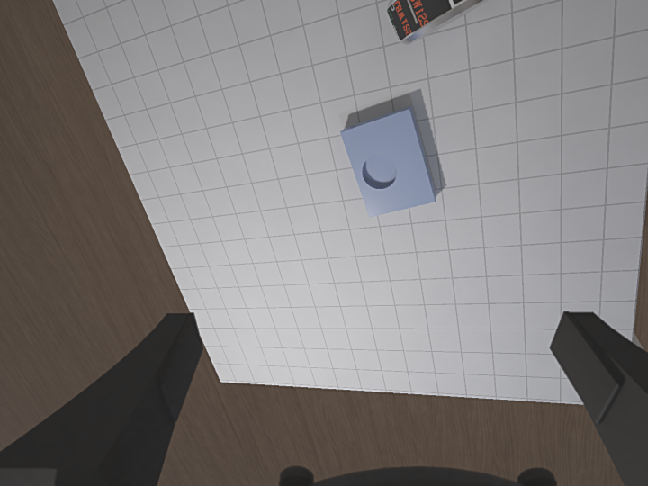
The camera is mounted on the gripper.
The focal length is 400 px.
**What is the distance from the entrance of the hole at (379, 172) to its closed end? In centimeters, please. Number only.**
0.8

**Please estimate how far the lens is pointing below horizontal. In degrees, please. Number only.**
57

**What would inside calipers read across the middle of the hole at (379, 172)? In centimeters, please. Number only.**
3.6

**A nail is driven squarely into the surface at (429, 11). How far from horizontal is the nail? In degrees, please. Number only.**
74

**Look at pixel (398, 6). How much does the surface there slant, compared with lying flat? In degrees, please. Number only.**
47

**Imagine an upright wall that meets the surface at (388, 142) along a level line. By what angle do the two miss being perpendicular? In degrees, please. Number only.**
0

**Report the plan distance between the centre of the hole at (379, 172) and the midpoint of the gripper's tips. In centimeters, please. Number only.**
7.5

